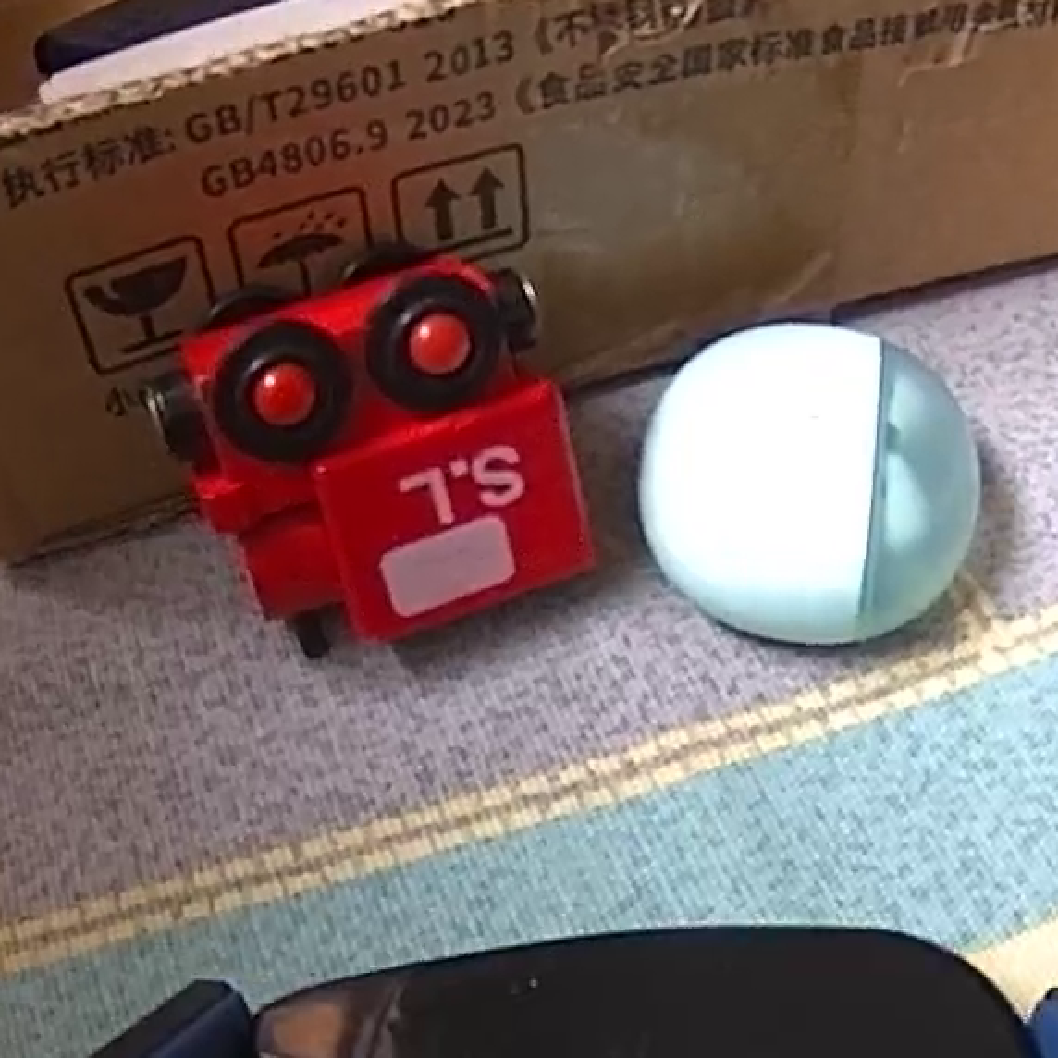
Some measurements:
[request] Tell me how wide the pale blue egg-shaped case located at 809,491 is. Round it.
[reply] approx. 5 centimetres
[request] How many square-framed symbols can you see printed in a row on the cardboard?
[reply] There are three framed symbols printed on the cardboard.
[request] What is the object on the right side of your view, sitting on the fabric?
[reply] A rounded pale blue and white case
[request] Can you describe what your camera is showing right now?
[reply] A red toy vehicle with black wheels lies tipped over beside a rounded pale blue case on striped fabric, with a printed cardboard box behind them and part of a dark gripper at the bottom.
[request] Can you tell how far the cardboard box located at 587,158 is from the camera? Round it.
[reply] approx. 20 centimetres
